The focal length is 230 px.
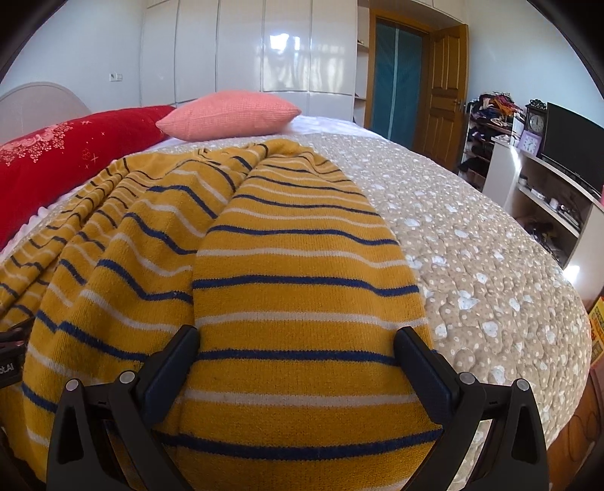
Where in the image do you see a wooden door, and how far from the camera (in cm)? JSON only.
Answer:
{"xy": [446, 87], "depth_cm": 163.4}

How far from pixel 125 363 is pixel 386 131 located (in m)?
3.204

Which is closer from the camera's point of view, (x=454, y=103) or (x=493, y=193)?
(x=493, y=193)

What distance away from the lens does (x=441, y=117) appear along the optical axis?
1.876 metres

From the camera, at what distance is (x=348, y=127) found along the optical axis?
0.827 m

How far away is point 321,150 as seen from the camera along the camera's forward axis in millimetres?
428

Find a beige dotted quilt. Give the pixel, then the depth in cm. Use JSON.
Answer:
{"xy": [472, 264], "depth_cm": 15.5}

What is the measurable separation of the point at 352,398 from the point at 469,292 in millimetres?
117

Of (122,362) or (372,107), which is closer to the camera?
(122,362)

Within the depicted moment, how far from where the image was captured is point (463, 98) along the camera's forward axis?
1.445 m

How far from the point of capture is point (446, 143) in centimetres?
190.7

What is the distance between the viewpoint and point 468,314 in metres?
0.119

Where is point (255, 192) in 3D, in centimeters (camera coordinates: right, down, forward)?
(-3.6, -5.3, 18.3)

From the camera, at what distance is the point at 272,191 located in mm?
190

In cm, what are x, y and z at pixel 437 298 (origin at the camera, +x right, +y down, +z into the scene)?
(8.9, 2.7, 13.0)

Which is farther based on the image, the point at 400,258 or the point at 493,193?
the point at 493,193

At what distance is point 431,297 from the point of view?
0.131 metres

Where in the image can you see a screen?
[566, 151]

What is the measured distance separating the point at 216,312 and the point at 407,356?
0.302 ft

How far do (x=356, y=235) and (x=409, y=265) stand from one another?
4.3cm
